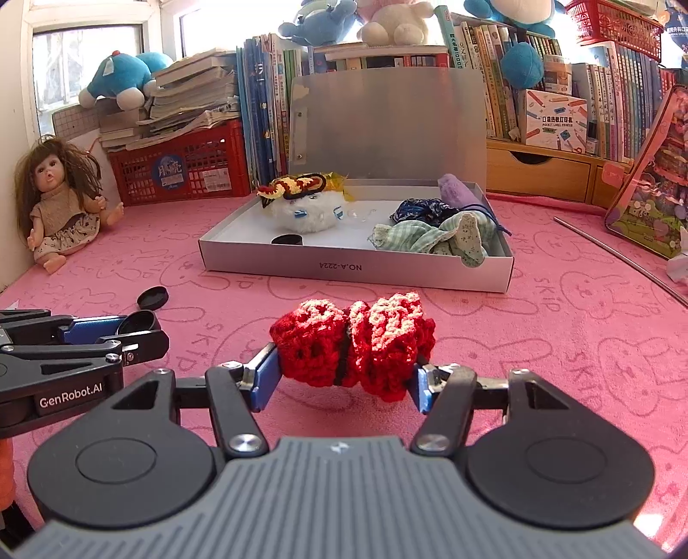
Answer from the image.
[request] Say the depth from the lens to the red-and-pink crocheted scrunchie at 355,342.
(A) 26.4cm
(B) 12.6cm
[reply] (B) 12.6cm
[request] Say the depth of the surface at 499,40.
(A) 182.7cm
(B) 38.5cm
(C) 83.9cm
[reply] (B) 38.5cm
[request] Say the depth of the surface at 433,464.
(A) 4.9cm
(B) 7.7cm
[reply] (A) 4.9cm
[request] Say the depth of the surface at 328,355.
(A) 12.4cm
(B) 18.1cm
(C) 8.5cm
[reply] (A) 12.4cm
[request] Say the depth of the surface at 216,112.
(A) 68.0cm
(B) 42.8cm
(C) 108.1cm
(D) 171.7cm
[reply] (B) 42.8cm
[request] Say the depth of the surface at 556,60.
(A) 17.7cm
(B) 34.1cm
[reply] (B) 34.1cm
